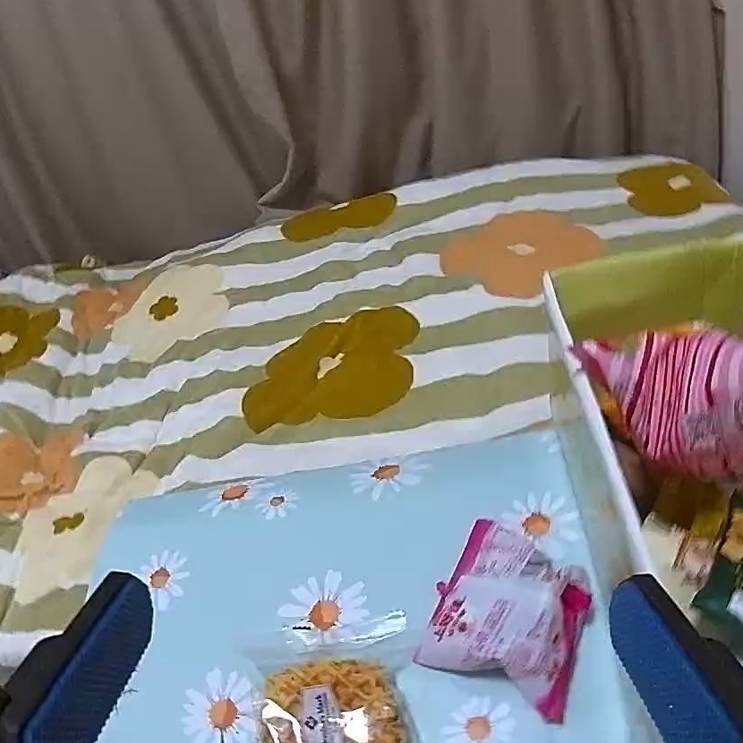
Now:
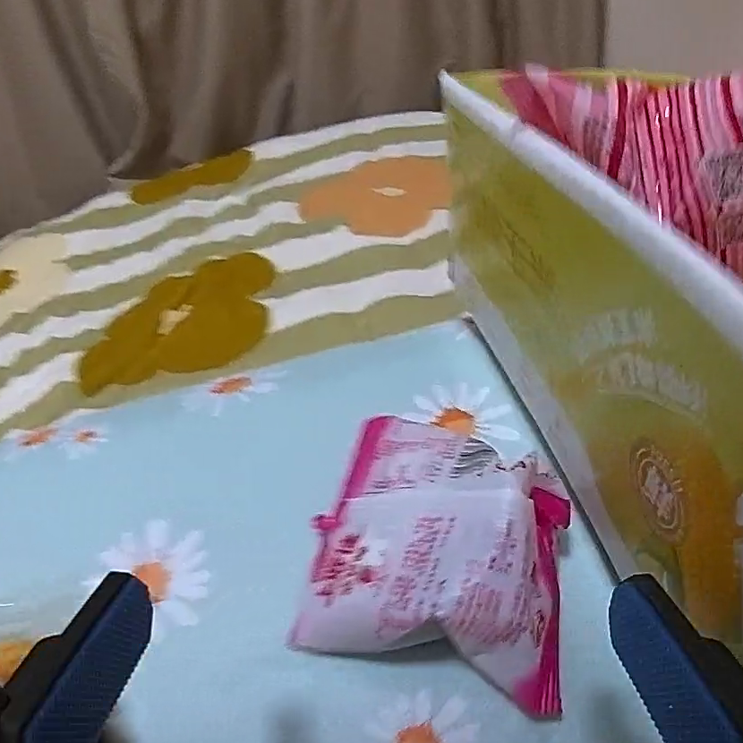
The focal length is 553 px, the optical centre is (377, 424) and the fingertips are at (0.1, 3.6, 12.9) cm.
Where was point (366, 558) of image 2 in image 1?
[464, 617]
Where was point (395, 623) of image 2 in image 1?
[474, 657]
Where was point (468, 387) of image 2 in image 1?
[550, 495]
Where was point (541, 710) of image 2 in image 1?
[549, 717]
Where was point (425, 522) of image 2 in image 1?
[499, 602]
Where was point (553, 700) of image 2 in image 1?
[558, 712]
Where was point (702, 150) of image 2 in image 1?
[685, 409]
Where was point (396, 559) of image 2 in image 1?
[480, 621]
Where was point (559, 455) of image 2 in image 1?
[595, 559]
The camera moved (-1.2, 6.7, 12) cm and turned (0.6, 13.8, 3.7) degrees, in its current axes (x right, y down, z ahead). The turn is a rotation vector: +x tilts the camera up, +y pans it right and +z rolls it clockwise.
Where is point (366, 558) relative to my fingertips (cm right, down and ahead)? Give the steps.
Match in image 1: (464, 617)
Lens distortion: too large to triangulate
Depth by eye: about 17.9 cm
Right of the camera = (x - centre x) * depth / focal length = (366 - 377) * 17.9 / 553 = -0.4 cm
Down from the camera = (y - centre y) * depth / focal length = (558 - 424) * 17.9 / 553 = 4.3 cm
From the fingertips = (right, down, depth) - fingertips = (-0.4, 4.3, 17.9) - (0.1, 3.6, 12.9) = (-0.5, 0.7, 5.0) cm
Between the fingers? no
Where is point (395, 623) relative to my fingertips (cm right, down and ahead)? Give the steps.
Match in image 1: (474, 657)
Lens distortion: too large to triangulate
Depth by eye: about 15.8 cm
Right of the camera: about 0.5 cm
Down from the camera: about 6.0 cm
From the fingertips = (right, down, depth) - fingertips = (0.5, 6.0, 15.8) - (0.1, 3.6, 12.9) = (0.4, 2.4, 2.9) cm
Between the fingers? no
